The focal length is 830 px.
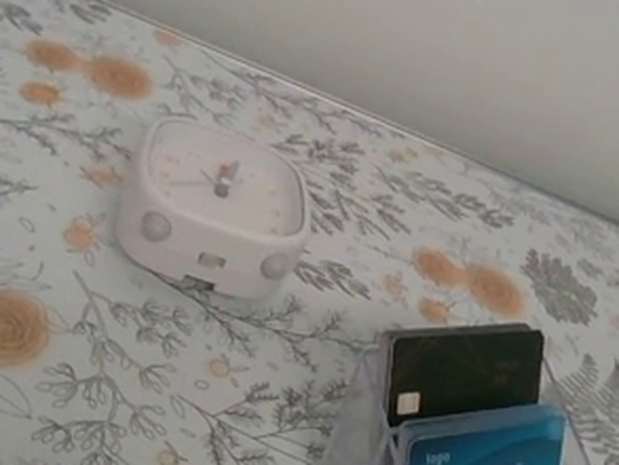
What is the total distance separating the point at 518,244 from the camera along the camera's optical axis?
22.21 inches

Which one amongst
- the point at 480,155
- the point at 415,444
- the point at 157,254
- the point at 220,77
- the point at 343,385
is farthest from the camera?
the point at 480,155

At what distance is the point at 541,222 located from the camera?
1.957 ft

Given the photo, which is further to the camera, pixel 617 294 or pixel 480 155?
pixel 480 155

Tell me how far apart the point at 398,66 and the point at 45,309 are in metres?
0.36

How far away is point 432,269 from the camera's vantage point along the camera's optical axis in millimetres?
505

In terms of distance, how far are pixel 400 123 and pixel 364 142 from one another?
0.11 m

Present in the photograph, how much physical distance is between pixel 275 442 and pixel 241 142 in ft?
0.53

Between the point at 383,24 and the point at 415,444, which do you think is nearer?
the point at 415,444

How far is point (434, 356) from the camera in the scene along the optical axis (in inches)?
13.63

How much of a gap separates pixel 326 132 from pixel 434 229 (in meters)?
0.10

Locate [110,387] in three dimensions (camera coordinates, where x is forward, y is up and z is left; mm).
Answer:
(355, -66, 84)

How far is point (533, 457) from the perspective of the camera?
0.36 m

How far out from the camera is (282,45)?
2.077ft

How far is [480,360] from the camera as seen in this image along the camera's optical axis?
361 mm

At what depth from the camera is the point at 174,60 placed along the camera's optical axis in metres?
0.54

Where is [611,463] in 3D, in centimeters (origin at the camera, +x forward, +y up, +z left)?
(45.3, -12.6, -16.5)

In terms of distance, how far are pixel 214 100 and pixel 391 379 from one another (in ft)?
0.85

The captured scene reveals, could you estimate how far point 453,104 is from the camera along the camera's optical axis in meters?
0.65

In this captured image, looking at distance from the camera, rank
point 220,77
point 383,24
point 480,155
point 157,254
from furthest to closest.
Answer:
point 480,155 > point 383,24 > point 220,77 > point 157,254

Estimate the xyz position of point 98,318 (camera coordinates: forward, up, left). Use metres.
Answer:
(0.377, -0.039, 0.095)

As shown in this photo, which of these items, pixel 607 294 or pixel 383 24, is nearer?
pixel 607 294

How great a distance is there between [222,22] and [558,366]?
0.34 metres
